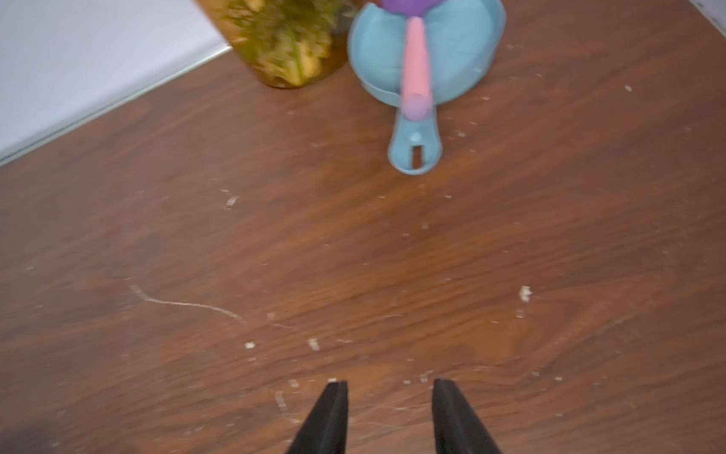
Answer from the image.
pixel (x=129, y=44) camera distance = 402 millimeters
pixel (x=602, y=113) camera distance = 238 millimeters
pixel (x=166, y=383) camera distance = 263 millimeters
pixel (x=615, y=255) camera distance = 200 millimeters
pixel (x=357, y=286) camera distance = 244 millimeters
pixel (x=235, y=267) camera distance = 285 millimeters
